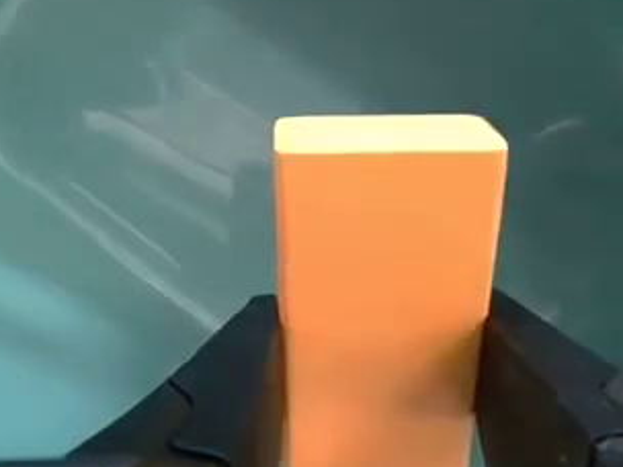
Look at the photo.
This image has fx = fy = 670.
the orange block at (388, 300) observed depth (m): 0.095
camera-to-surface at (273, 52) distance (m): 0.158
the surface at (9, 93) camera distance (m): 0.166
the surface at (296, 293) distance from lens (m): 0.095
